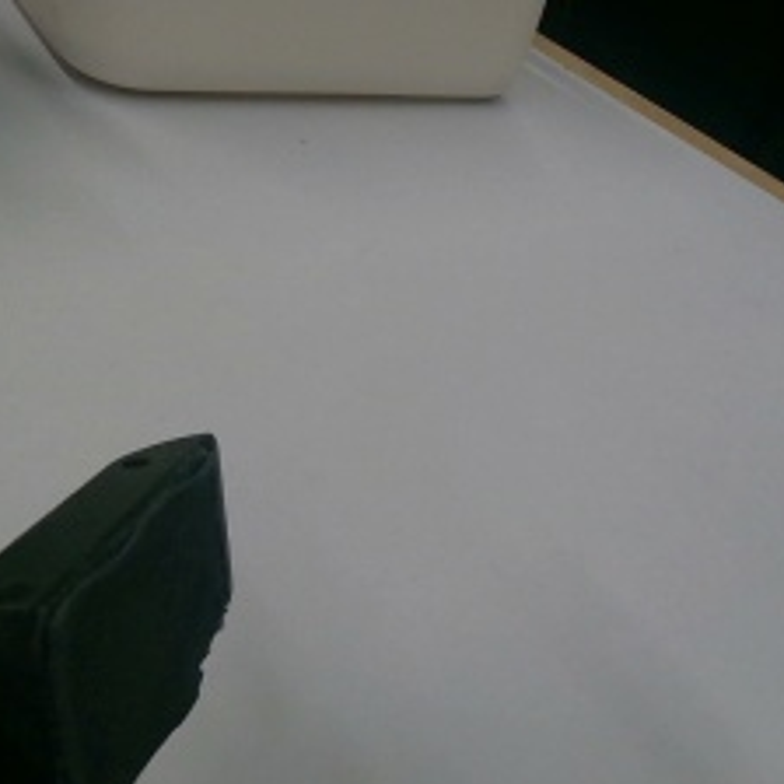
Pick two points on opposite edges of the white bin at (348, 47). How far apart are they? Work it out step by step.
True size ≈ 22.4 cm
Opposite edges: (54, 49), (523, 49)
Size in the image = 523 − 54 = 469 px
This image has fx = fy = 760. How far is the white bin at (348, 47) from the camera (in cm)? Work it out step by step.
Depth = focal length × true size ÷ size in the image = 760 × 22.4 ÷ 469 = 36.3 cm
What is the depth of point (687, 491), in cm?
22.8
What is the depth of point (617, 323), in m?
0.289
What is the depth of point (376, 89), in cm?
37.5
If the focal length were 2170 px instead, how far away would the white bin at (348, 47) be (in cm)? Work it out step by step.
Depth = focal length × true size ÷ size in the image = 2170 × 22.4 ÷ 469 = 103.6 cm
